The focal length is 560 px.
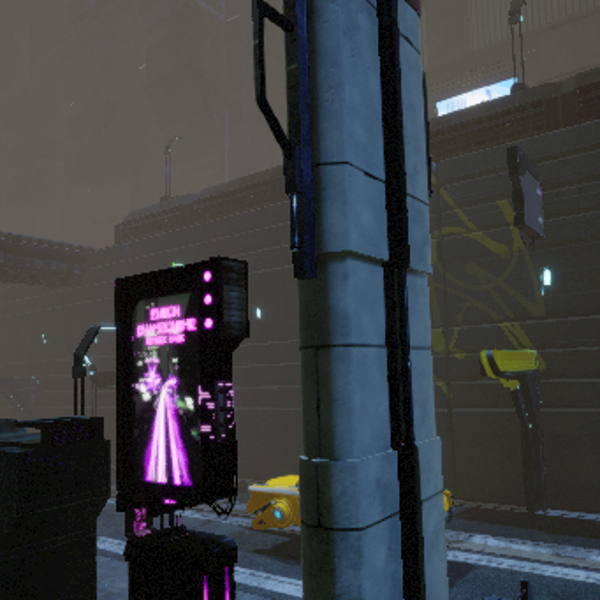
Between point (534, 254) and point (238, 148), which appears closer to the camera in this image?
point (534, 254)

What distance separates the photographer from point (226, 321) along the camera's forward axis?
7451 millimetres

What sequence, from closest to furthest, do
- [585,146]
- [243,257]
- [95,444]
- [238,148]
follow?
[95,444]
[585,146]
[243,257]
[238,148]

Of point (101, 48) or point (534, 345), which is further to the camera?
point (101, 48)

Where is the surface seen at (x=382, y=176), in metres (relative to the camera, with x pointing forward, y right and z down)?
(6.28, 0.94, -1.35)

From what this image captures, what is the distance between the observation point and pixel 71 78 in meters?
58.3

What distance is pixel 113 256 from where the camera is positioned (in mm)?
31848

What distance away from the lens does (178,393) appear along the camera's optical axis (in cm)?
794

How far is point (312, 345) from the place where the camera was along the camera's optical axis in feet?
18.7

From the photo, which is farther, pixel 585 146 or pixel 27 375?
pixel 27 375

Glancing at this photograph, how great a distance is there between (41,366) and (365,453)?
3439cm

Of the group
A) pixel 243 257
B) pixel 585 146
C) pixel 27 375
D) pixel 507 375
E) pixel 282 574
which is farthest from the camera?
pixel 27 375

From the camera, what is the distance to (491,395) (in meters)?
18.1

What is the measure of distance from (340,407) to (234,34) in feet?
166

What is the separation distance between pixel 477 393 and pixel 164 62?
4283cm

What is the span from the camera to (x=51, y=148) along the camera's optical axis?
6334 centimetres

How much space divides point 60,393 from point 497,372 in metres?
27.7

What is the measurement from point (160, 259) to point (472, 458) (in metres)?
18.3

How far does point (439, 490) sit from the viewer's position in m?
6.62

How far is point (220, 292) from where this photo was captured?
743 centimetres

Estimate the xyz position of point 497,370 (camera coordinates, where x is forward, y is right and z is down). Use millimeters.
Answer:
(14579, 5285, 1906)

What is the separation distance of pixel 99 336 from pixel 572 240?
25.3 metres

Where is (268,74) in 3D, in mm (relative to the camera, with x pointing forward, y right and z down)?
(50503, -2541, -19417)
